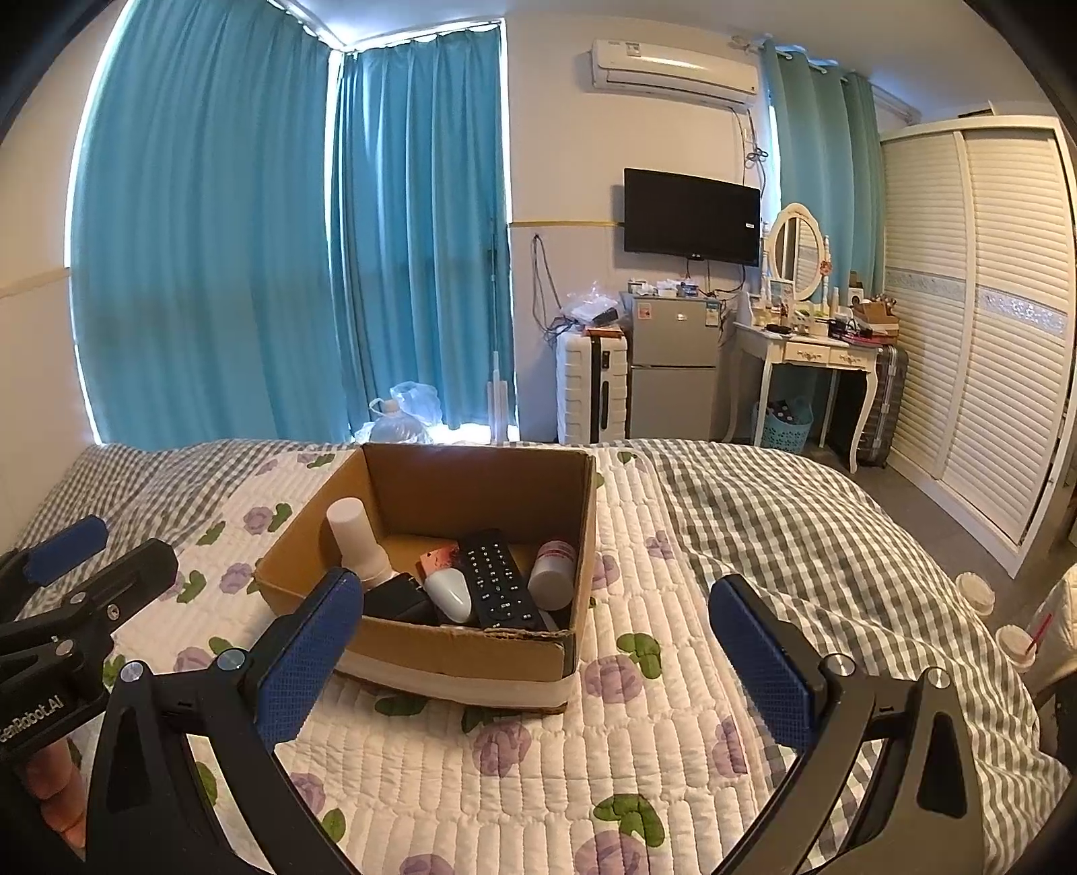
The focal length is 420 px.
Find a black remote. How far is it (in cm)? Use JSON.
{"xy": [499, 583], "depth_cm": 31.2}
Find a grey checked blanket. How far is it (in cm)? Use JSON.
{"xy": [808, 526], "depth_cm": 37.3}
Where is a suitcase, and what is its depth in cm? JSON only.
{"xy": [593, 388], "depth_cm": 176.4}
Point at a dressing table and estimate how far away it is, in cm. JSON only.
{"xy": [808, 357], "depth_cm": 160.5}
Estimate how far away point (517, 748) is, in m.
0.23
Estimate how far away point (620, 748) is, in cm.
21.5
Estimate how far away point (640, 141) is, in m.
1.64
